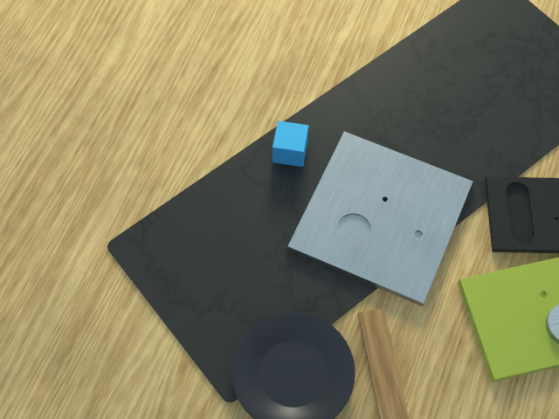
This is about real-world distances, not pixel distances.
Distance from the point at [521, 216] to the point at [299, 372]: 34.6 cm
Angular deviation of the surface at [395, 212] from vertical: 90 deg
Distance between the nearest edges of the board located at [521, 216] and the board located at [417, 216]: 1.8 cm
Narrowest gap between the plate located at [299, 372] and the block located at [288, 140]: 20.3 cm
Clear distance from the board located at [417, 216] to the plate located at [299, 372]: 6.9 cm
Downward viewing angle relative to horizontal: 64 deg
